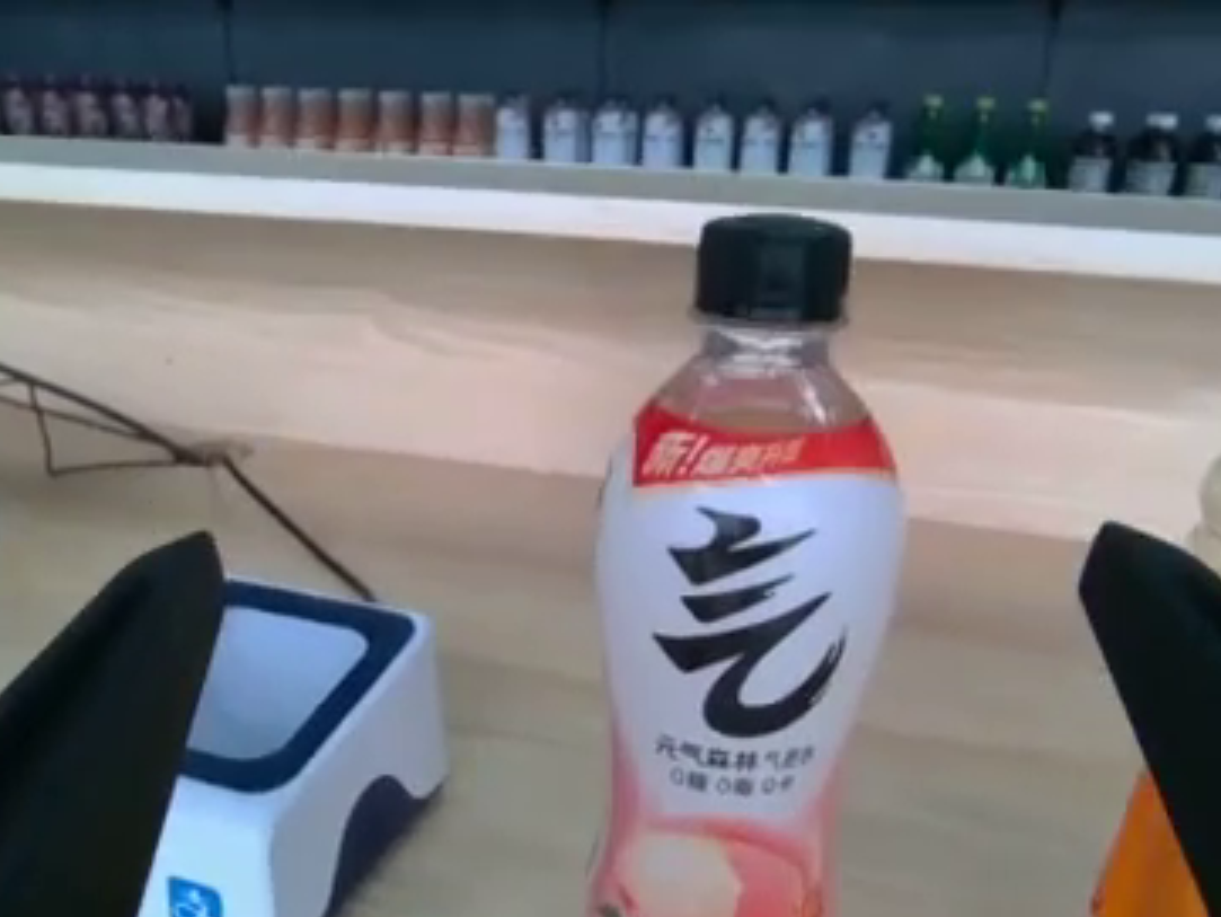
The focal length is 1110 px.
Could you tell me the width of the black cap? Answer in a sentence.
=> I'd put it at 2.0 cm.
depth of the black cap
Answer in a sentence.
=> It's about 20.3 cm away.
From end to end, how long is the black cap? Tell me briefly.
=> 2.8 cm or so.
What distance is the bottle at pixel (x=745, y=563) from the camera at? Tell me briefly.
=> 20.9 cm, roughly.
